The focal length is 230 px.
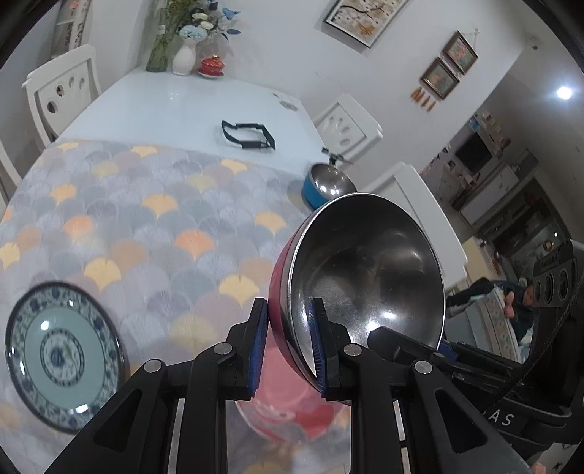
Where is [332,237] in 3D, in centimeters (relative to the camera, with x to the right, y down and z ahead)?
(2.7, 0.0, 15.1)

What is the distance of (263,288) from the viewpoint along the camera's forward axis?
0.324 meters

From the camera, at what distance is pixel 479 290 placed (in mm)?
1559

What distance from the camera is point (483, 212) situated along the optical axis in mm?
4060

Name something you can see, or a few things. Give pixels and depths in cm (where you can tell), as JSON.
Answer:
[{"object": "bench", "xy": [183, 106], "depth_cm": 54.3}, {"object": "patterned mat", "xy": [145, 226], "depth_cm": 29.0}, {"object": "red steel-lined bowl", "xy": [363, 280], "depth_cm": 16.3}, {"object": "blue-and-white plate", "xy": [63, 356]}]

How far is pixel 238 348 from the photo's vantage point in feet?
0.256

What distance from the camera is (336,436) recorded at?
22.8cm

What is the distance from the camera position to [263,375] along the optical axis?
0.248 m

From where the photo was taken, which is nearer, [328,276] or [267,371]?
[328,276]

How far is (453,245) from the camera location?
16.51 inches

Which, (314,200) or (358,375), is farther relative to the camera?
(314,200)

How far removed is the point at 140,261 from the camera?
10.21 inches

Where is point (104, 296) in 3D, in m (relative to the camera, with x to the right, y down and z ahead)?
(-0.228, 0.070, 0.209)

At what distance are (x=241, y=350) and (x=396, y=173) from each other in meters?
0.630

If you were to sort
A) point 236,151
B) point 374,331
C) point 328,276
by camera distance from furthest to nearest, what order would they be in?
point 236,151 → point 328,276 → point 374,331

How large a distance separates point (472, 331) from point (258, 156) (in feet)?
6.339

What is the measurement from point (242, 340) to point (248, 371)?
0.61 inches

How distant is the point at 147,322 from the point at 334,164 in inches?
21.31
